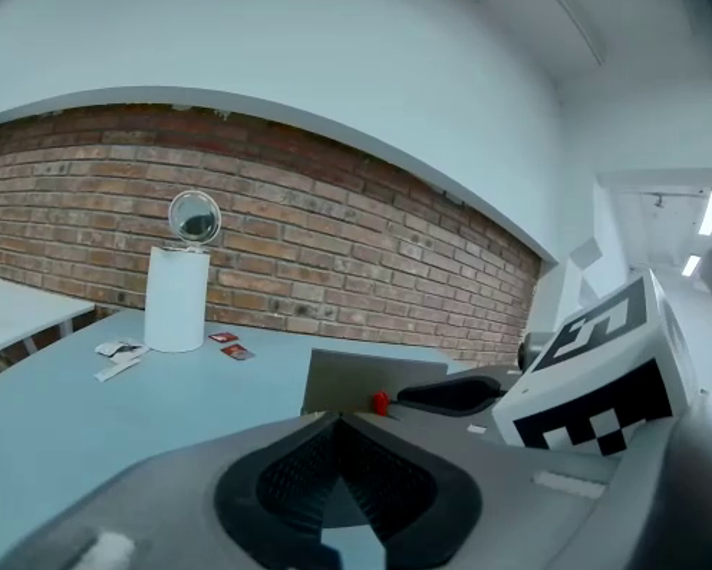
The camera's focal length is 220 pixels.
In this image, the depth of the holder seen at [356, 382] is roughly 19 centimetres.
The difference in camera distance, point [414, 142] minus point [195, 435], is 46 centimetres.
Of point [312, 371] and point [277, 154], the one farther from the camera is point [277, 154].
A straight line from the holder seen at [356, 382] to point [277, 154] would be 71 centimetres long.
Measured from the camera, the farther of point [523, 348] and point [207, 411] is point [207, 411].
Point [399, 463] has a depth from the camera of 6 centimetres.
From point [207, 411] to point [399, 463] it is 31 centimetres.
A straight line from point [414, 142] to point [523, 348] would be 74 centimetres long.
